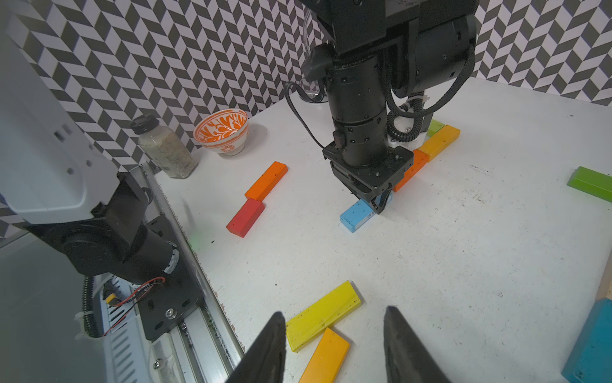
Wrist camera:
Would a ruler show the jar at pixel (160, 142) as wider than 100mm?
no
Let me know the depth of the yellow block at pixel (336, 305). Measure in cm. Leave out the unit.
24.6
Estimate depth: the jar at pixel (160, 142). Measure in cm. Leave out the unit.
39.3
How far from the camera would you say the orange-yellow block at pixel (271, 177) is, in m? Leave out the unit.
0.394
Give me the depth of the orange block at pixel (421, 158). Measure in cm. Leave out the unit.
37.1
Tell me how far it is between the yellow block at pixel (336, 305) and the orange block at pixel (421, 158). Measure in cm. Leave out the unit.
26.8
